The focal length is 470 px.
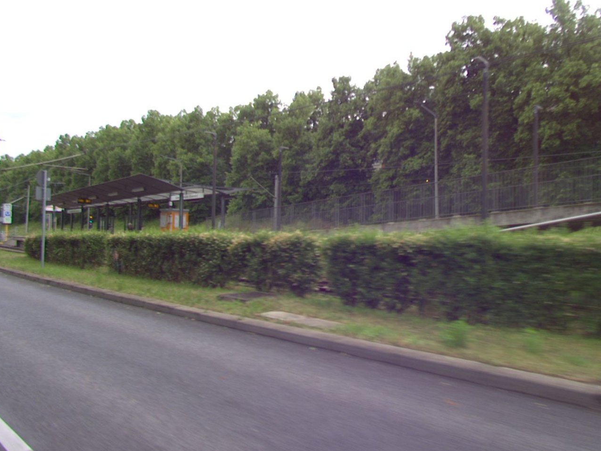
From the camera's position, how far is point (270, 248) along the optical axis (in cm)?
1019

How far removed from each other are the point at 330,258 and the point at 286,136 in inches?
1760

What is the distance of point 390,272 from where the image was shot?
771 centimetres

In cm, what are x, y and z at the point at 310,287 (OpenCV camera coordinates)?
(23, 126, 992)

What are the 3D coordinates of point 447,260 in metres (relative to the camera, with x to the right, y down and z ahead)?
(2.40, 0.56, 7.50)

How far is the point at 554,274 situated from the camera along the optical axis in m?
5.78

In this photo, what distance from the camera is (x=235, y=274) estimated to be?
39.1ft

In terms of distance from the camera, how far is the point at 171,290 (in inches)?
423

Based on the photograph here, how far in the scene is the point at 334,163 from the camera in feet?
155

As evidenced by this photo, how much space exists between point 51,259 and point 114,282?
10934mm

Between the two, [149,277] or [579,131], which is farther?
[579,131]

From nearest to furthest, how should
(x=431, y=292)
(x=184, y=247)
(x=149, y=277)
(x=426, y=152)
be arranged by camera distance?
(x=431, y=292) < (x=184, y=247) < (x=149, y=277) < (x=426, y=152)

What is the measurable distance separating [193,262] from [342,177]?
119 feet

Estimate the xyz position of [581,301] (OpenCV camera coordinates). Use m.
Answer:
(3.56, 0.93, 5.68)

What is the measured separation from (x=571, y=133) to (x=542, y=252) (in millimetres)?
30742

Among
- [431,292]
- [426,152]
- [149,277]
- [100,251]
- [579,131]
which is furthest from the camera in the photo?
[426,152]

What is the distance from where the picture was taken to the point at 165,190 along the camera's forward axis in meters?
28.2

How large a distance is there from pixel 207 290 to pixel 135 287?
6.94 feet

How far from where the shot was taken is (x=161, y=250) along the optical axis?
1347 centimetres

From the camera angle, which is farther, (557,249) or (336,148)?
(336,148)

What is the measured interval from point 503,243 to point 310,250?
13.6ft

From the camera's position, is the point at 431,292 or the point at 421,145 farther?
the point at 421,145

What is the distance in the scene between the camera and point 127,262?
15.5m
